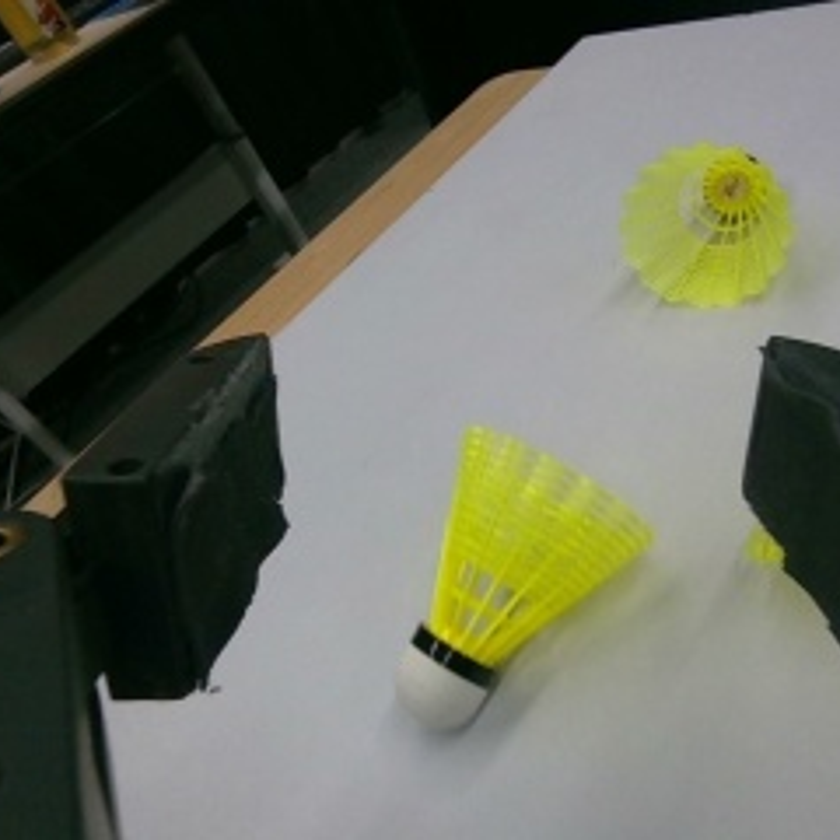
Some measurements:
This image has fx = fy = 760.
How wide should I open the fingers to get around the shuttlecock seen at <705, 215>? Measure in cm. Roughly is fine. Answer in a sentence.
The shuttlecock seen at <705, 215> measures 6 cm across.

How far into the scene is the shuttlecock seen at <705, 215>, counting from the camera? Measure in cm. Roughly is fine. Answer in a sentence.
The distance from the camera to the shuttlecock seen at <705, 215> is 32 cm.

